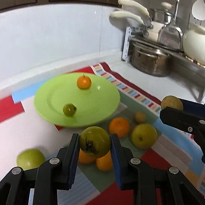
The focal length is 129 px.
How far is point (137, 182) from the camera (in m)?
0.063
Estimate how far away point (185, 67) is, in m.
0.510
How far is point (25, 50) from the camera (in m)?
0.303
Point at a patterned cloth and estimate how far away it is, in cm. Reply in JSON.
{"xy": [2, 127], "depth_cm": 24.8}
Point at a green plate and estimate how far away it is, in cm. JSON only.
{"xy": [96, 106], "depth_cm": 31.4}
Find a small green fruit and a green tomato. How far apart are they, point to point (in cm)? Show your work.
Small green fruit: pixel (69, 109), depth ≈ 27.2 cm
Green tomato: pixel (95, 145), depth ≈ 10.6 cm
Offset across the image ≈ 5.8 cm
Depth offset = 27.2 − 10.6 = 16.6 cm
Straight-line distance = √(offset across the image² + depth offset²) = √(5.8² + 16.6²) = 17.6 cm
